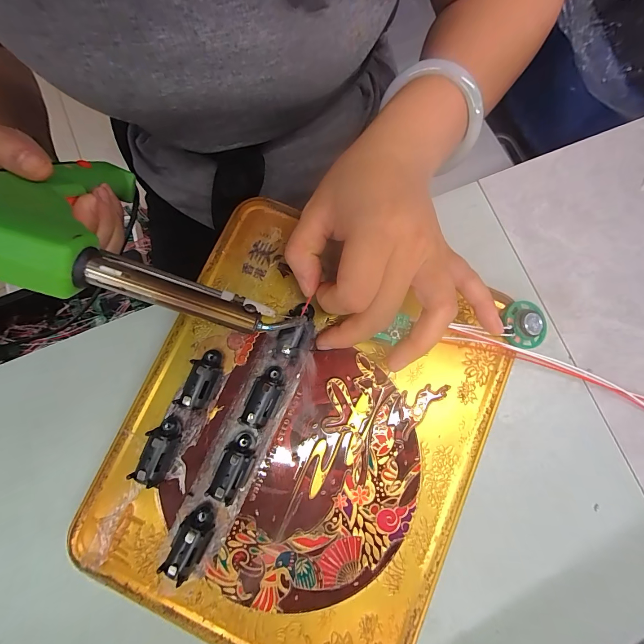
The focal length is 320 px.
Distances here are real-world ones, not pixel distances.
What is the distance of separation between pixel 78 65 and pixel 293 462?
0.848 feet

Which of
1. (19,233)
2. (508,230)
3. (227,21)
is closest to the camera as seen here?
(19,233)

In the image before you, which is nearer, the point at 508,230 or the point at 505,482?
the point at 505,482

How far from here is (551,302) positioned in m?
0.21

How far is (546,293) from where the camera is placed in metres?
0.21

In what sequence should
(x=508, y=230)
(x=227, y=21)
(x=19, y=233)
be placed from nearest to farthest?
(x=19, y=233) < (x=227, y=21) < (x=508, y=230)

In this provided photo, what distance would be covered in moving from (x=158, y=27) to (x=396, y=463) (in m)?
0.27

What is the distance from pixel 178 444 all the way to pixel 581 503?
0.23 meters

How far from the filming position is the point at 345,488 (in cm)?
17.8

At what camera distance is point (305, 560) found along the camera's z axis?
17.2cm

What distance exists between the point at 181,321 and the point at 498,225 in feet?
0.71

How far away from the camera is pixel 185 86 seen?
0.20 m

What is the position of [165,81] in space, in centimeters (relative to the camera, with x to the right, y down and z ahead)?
(-9.5, -14.6, 19.6)

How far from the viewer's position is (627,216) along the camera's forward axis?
0.22m

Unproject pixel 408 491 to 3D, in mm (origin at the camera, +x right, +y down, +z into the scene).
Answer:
(48, 93, 177)

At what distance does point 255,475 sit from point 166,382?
0.07 metres

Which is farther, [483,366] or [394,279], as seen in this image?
[483,366]

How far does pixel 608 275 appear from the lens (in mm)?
209

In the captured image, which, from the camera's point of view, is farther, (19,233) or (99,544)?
(99,544)

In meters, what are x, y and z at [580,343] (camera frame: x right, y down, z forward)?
(0.161, 0.014, 0.202)

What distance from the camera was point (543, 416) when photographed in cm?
19.5

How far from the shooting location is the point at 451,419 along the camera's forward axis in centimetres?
18.4

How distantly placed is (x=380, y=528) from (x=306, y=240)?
160mm
